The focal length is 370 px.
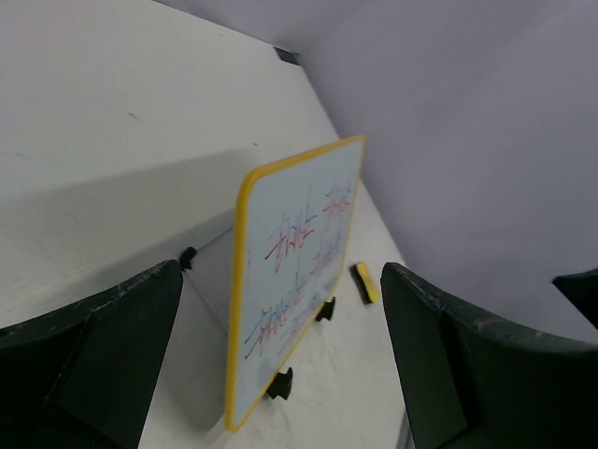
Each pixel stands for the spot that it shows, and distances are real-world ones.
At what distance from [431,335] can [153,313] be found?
0.088 meters

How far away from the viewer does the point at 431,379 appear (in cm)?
9.6

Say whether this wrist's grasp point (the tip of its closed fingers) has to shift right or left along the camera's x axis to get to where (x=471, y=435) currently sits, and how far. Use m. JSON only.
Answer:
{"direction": "right", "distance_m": 0.044}

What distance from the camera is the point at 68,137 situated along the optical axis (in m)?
0.309

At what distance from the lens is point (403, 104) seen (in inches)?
33.63

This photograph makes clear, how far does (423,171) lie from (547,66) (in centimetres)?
31.1

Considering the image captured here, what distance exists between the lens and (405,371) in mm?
119

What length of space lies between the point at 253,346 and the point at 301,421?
0.162 meters

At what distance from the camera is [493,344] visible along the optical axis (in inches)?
2.64

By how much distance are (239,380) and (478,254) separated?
78.1 cm

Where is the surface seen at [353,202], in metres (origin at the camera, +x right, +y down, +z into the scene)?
(0.084, -0.035, 0.501)

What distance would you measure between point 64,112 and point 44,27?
0.092 meters

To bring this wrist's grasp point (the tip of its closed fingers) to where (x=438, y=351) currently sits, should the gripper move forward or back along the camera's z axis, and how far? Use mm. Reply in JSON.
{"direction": "back", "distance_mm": 58}

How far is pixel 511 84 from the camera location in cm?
76.2

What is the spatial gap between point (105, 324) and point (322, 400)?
395 mm

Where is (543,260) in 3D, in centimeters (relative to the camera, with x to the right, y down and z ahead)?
(57.2, 7.4, 82.7)

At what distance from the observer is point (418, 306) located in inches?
4.15

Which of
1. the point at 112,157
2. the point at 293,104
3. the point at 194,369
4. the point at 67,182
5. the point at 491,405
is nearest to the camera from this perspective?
the point at 491,405

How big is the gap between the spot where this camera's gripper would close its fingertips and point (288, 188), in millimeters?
132

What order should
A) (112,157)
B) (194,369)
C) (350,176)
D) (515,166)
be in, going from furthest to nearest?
(515,166) > (350,176) > (112,157) > (194,369)

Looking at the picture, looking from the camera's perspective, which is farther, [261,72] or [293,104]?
[293,104]

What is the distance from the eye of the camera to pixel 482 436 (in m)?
0.074

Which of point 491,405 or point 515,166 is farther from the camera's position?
point 515,166

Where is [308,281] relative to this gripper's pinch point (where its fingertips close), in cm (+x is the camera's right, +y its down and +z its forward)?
(2.3, 3.9, 23.6)

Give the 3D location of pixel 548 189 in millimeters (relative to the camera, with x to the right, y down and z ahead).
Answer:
(554, -83, 786)

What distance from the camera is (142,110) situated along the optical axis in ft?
1.285

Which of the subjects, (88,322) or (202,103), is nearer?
(88,322)
